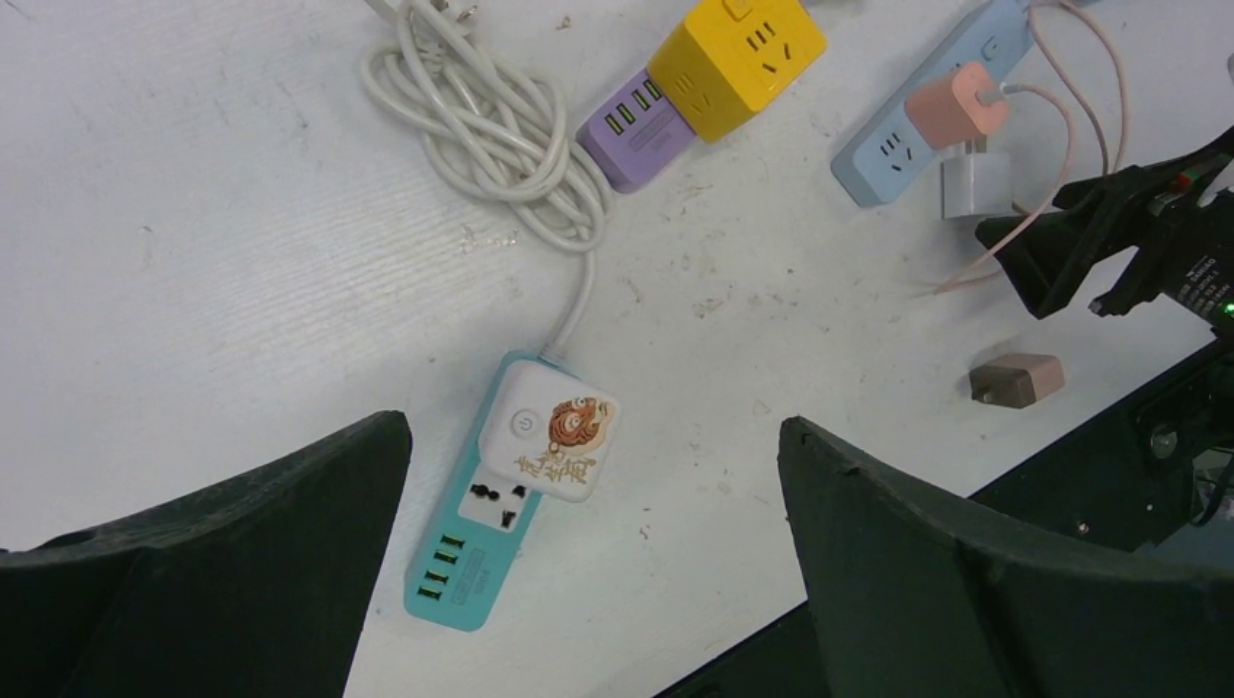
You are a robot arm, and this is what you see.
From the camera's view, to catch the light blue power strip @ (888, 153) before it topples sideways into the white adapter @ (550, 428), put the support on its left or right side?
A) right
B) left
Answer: B) left
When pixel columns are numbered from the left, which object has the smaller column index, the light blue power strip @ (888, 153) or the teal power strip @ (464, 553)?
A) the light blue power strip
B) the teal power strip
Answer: B) the teal power strip
